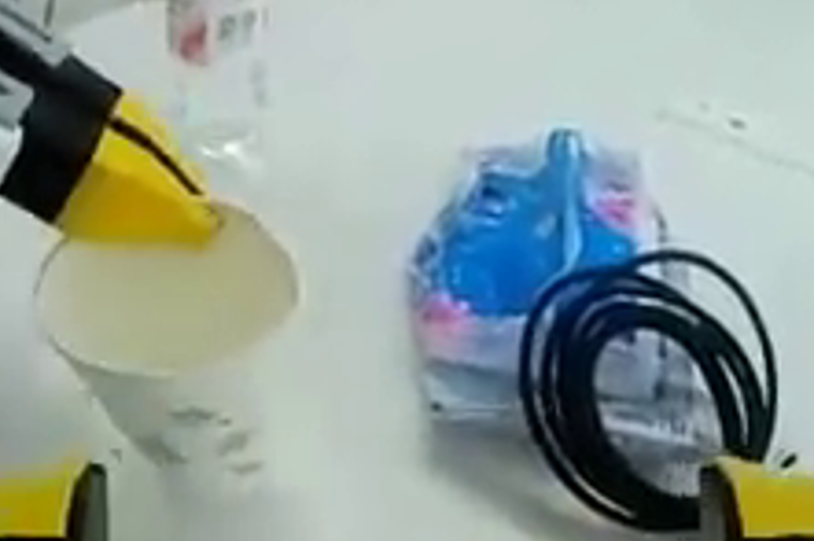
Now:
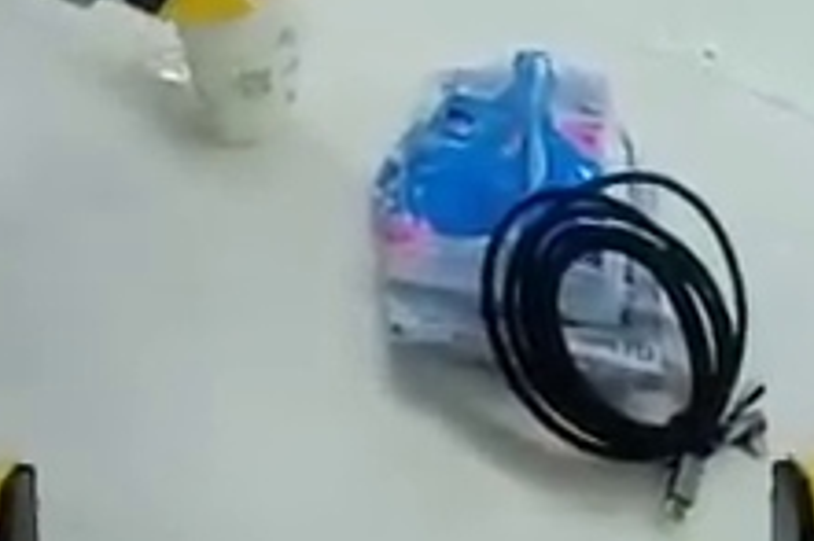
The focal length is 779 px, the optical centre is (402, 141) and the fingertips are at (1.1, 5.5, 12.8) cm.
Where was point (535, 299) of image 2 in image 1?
[572, 378]
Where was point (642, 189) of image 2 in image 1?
[674, 267]
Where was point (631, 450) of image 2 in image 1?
[664, 521]
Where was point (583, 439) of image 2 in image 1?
[617, 512]
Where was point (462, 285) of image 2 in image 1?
[500, 364]
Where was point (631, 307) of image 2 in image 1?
[664, 381]
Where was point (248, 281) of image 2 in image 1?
[289, 359]
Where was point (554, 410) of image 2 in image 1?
[589, 484]
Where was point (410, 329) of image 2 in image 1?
[450, 407]
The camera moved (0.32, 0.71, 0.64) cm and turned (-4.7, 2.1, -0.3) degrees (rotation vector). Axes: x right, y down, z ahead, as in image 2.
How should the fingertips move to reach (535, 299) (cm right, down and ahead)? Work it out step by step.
In image 1: (572, 378)
Lens distortion: too large to triangulate
Depth ~ 25.5 cm
Right of the camera ~ 4.5 cm
Down from the camera ~ 5.3 cm
From the fingertips = (right, down, depth) - fingertips = (4.5, 5.3, 25.5) - (1.1, 5.5, 12.8) = (3.4, -0.2, 12.7) cm
Between the fingers? no
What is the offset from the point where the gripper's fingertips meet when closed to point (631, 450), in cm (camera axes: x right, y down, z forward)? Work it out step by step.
In image 1: (664, 521)
Lens distortion: too large to triangulate
Depth ~ 24.2 cm
Right of the camera ~ 7.8 cm
Down from the camera ~ 10.5 cm
From the fingertips = (right, down, depth) - fingertips = (7.8, 10.5, 24.2) - (1.1, 5.5, 12.8) = (6.7, 5.0, 11.4) cm
Between the fingers? no
